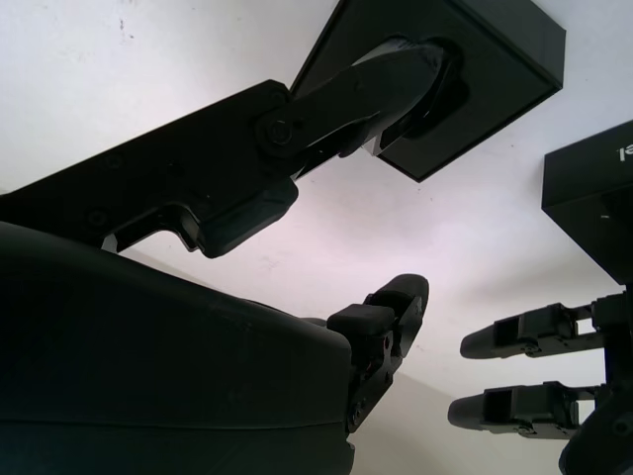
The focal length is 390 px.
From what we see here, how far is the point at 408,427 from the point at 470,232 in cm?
71.0

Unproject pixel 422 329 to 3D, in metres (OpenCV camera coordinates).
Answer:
(0.125, 0.116, 0.497)

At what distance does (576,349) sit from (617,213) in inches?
3.81

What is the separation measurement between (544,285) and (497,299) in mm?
52

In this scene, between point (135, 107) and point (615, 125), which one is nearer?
point (615, 125)

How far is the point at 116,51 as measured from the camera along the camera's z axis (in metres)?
0.259

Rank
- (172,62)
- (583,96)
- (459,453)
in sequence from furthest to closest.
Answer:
(459,453) > (172,62) > (583,96)

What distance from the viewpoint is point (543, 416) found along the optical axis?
209 mm

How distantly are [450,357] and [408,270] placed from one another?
9.51 inches

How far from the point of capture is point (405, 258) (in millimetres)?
366

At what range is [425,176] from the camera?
0.209 metres

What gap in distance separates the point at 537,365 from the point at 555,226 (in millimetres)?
287

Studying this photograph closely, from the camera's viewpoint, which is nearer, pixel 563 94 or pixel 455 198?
pixel 563 94

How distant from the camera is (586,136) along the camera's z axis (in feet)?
0.669

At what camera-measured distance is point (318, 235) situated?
0.380 meters

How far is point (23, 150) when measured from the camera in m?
0.438

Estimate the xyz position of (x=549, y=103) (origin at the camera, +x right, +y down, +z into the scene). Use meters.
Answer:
(0.114, -0.068, 0.195)

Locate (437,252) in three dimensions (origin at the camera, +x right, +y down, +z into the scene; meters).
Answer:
(0.099, 0.013, 0.340)

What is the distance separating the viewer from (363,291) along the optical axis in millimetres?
461

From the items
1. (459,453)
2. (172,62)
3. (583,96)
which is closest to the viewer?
(583,96)

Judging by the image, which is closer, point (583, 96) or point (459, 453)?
point (583, 96)

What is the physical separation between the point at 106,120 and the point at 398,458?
2.790 feet

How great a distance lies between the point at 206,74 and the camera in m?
0.251
